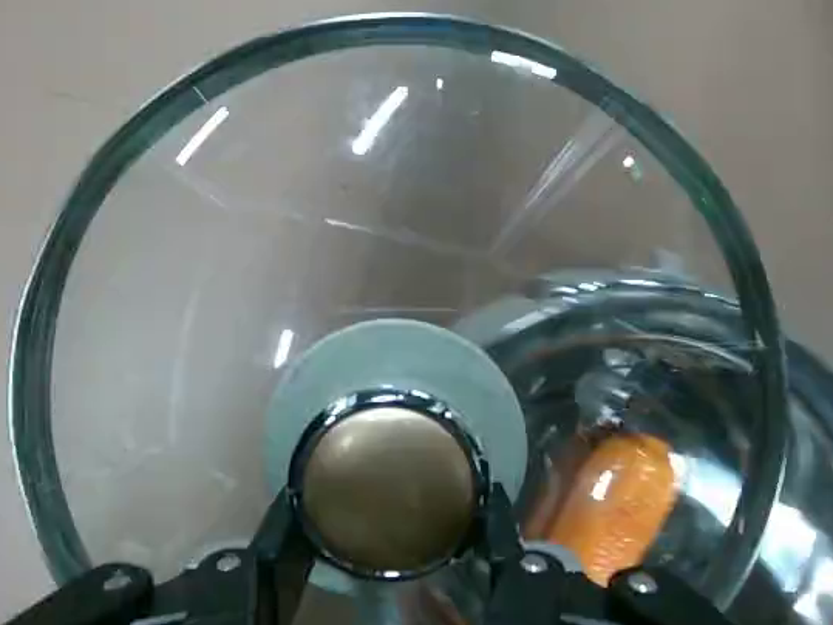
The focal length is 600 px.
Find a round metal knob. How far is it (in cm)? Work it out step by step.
Position in the image: (387, 491)
Edge pixels: (351, 415), (427, 567)
Size in pixels = √((427 − 351)² + (567 − 415)²) = 170 px
Real size ≈ 3.7 cm
Depth = focal length × real size / size in pixels = 600 × 3.7 / 170 = 13.1 cm
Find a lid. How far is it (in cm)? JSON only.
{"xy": [350, 170], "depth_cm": 36.0}
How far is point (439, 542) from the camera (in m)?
0.13
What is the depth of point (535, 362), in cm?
23.6
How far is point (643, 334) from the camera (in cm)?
22.4
